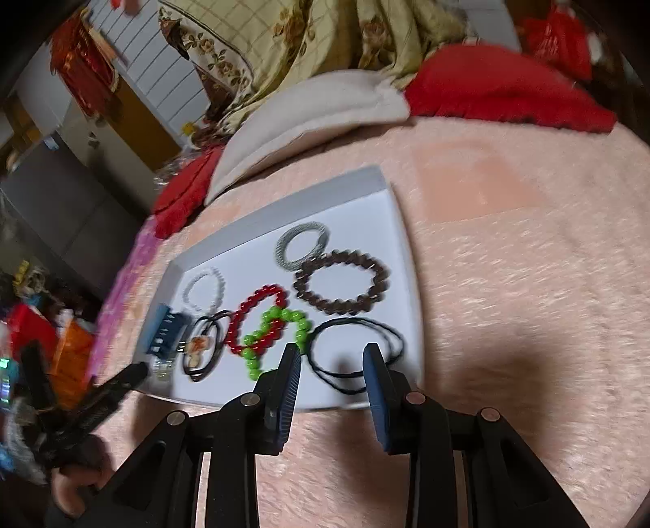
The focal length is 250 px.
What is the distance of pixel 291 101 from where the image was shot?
33.4 cm

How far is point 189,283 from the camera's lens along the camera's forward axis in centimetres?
33.1

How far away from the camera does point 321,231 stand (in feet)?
0.803

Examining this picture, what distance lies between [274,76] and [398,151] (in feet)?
2.524

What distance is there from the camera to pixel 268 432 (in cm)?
6.9

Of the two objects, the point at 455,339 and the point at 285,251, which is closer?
the point at 455,339

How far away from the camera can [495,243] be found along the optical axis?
0.150 meters

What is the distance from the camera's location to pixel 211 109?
776 millimetres

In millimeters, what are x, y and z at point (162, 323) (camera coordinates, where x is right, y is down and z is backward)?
(-200, 43, -256)

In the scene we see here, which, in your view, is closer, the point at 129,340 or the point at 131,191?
the point at 129,340

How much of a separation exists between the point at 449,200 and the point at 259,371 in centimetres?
21.3

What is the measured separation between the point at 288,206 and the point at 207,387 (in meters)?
0.205

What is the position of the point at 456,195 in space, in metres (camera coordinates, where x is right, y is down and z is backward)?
(0.115, -0.083, -0.190)

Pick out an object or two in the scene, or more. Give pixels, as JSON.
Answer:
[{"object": "black cord", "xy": [358, 357]}]

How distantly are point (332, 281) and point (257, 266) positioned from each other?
10.3 centimetres

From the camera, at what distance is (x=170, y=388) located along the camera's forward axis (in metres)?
0.226

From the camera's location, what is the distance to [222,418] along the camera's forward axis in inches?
2.61

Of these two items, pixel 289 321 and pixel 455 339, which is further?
pixel 289 321
